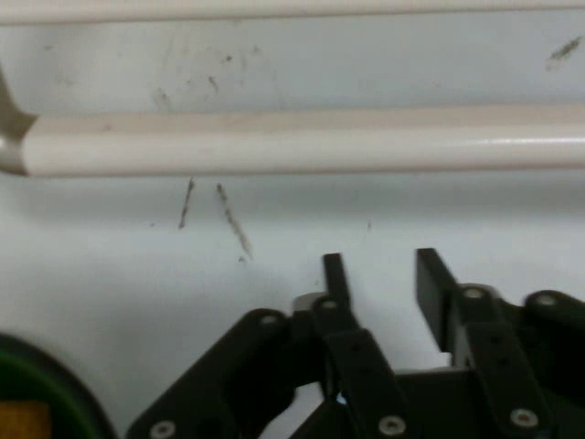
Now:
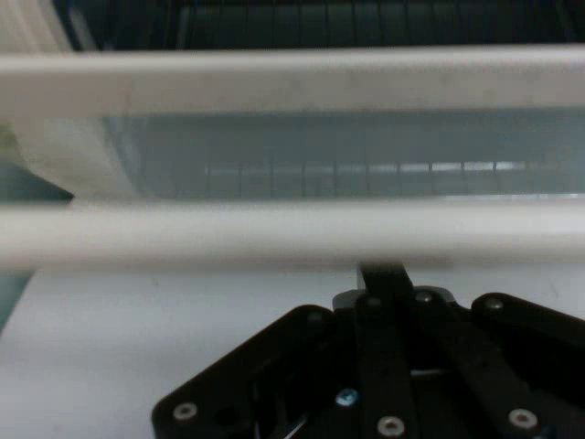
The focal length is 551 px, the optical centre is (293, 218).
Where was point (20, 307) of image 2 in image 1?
out of view
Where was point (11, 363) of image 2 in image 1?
out of view
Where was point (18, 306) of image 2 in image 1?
out of view
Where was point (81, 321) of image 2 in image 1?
out of view
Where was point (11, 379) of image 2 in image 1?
out of view
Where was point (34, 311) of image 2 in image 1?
out of view
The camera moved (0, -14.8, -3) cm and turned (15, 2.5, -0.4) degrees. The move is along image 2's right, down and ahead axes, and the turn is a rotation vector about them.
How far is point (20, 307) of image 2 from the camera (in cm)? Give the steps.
Match in image 1: out of view, so can't triangulate
Depth by eye ~ 40.2 cm
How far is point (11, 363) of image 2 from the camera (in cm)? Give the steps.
Match in image 1: out of view, so can't triangulate
Depth by eye ~ 37.9 cm
